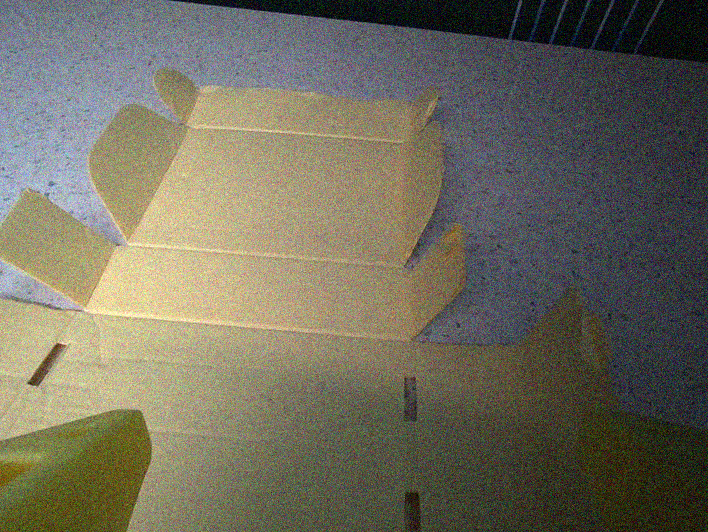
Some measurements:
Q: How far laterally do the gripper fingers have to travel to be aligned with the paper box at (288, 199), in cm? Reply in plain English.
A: The left-right offset of the paper box at (288, 199) with respect to the end effector is 4.0 cm left.
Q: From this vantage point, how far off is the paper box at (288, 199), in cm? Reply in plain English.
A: The range from the camera to the paper box at (288, 199) is 24.2 cm.
